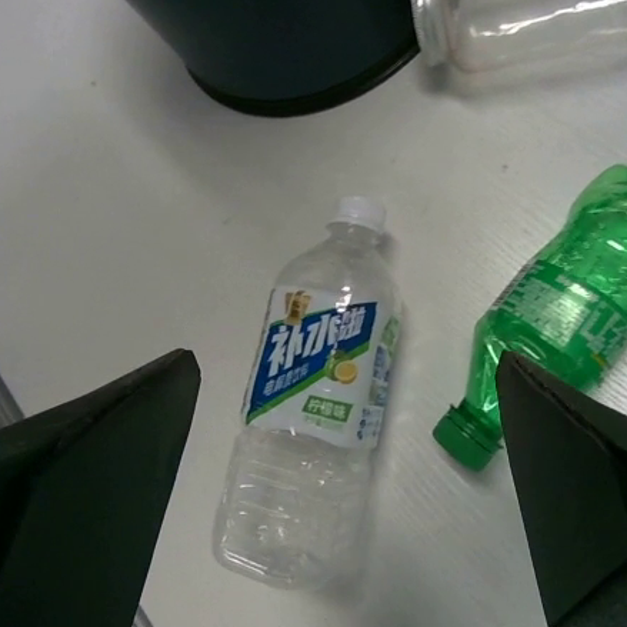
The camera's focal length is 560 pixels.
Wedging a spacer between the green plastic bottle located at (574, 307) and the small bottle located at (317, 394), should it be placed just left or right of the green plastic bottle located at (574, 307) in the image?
Left
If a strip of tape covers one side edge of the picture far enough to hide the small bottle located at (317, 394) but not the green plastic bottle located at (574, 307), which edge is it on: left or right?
Left
